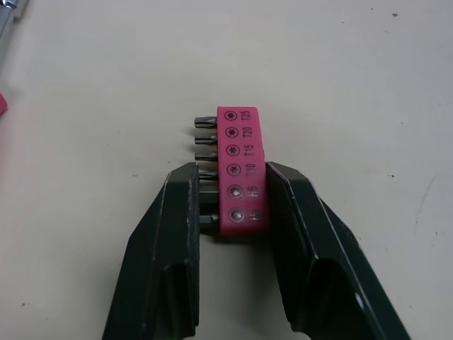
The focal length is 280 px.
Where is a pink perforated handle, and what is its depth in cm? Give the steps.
Position in the image: (244, 214)
Edge pixels: (218, 171), (264, 170)
Apparent size = √((264 − 218)² + (171 − 170)²) = 46 px
Real size ≈ 1.5 cm
Distance from the camera = focal length × real size ÷ apparent size = 280 × 1.5 ÷ 46 = 9.1 cm
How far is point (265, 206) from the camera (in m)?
0.086
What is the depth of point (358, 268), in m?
0.058
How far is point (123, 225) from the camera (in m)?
0.092
